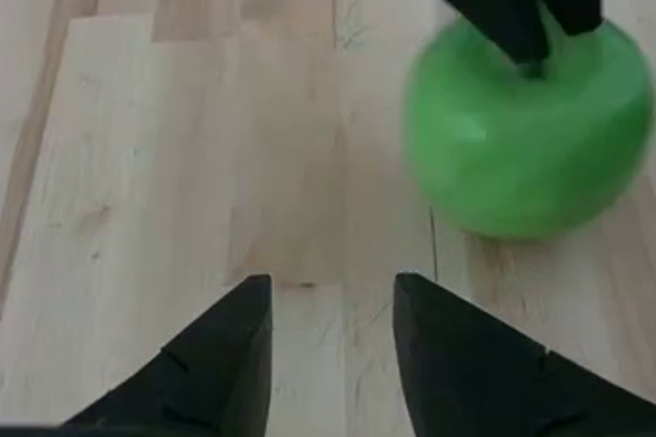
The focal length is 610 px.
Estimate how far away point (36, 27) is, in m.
0.306
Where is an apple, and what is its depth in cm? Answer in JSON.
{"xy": [524, 144], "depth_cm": 17.2}
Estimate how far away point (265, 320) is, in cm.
8.8
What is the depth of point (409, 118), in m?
0.194
